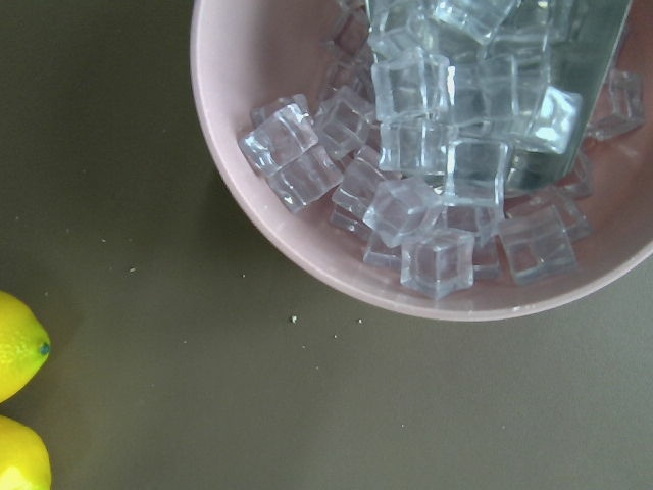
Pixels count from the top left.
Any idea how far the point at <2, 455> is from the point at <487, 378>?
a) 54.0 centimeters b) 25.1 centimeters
b
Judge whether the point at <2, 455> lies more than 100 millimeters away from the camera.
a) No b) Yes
b
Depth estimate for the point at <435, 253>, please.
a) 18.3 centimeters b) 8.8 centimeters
a
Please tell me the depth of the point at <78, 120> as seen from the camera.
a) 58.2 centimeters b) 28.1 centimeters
b
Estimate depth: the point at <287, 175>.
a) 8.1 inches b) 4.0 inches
a
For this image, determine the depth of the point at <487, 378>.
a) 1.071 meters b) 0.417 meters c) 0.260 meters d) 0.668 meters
c
